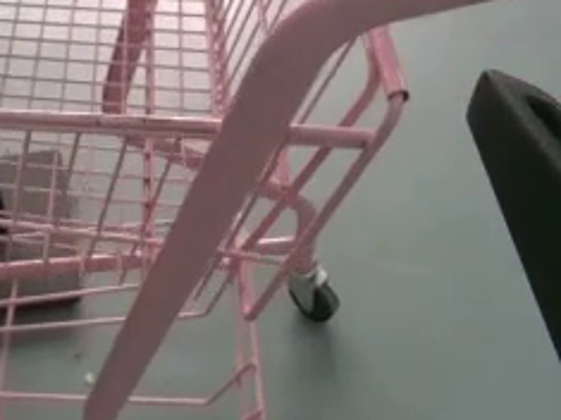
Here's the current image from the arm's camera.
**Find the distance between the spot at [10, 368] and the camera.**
Around 986 millimetres

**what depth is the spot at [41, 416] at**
Around 943 millimetres

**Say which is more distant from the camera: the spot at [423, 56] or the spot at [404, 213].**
The spot at [423, 56]

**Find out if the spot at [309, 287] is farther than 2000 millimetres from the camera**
No

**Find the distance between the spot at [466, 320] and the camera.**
Around 1160 millimetres

